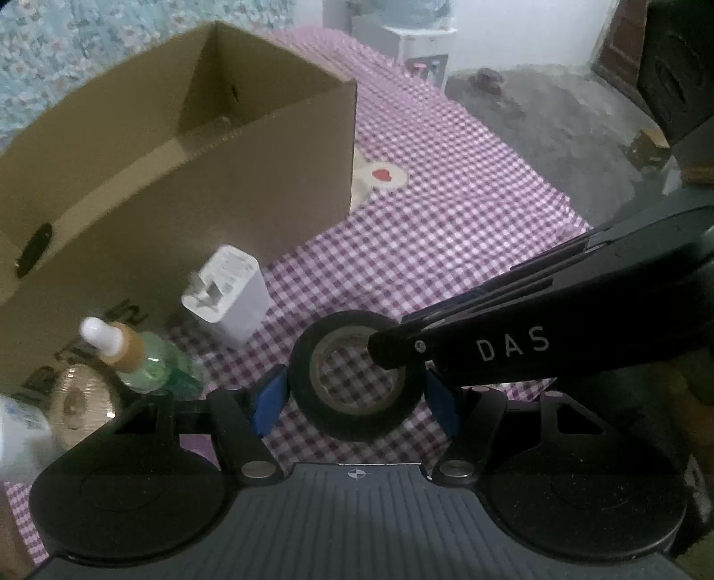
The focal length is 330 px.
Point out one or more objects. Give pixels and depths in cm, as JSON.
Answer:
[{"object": "big cardboard box", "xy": [179, 179], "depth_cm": 12.0}, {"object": "white plug", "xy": [228, 295], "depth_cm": 15.7}, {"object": "green bottle", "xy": [147, 362], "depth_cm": 12.5}]

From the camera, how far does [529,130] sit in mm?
1091

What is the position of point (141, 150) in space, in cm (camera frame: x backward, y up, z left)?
(-25.8, 14.2, 21.4)

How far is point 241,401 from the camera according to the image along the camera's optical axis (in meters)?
0.101

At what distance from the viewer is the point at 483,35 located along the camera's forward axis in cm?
107.6

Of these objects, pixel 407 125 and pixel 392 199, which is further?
pixel 407 125

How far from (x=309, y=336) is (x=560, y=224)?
0.234 meters

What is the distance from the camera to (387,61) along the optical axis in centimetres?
36.1

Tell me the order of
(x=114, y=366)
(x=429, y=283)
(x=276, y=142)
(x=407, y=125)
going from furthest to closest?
1. (x=407, y=125)
2. (x=429, y=283)
3. (x=276, y=142)
4. (x=114, y=366)

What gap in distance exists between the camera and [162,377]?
13.3 cm

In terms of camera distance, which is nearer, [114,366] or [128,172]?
[114,366]

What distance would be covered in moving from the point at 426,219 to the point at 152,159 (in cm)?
26.1

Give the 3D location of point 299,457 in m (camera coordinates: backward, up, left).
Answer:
(-0.161, -0.087, 0.031)

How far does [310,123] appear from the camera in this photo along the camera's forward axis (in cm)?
14.6

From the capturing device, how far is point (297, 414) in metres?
0.170

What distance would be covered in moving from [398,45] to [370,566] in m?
1.019

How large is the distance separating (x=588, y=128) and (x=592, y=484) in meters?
1.786

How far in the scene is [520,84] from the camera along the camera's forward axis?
1.303 meters
